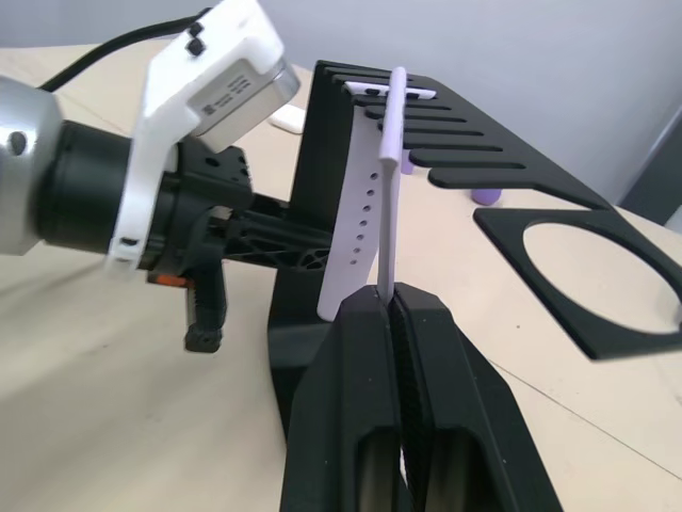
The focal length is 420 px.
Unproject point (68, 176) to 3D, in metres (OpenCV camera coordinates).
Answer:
(-0.096, -0.026, 0.146)

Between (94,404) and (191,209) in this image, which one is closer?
(191,209)

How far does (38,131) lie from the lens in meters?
0.136

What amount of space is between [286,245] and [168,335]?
115 millimetres

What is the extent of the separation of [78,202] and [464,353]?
0.473ft

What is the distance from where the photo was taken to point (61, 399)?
8.34 inches

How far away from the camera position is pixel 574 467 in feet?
0.799

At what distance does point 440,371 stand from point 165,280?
14.9 cm

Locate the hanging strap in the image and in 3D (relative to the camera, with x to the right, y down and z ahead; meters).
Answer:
(357, 229), at (0.008, -0.010, 0.192)

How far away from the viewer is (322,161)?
0.177 meters

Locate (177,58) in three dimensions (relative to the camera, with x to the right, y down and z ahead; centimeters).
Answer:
(-5.6, -6.6, 14.2)

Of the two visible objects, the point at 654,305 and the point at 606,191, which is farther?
the point at 606,191

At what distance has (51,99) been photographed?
14.4cm

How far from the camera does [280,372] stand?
0.801ft

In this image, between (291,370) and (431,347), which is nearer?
(431,347)

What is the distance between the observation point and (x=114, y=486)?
186 mm

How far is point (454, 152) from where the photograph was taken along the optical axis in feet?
0.346

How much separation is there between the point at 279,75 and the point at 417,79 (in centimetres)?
5.9
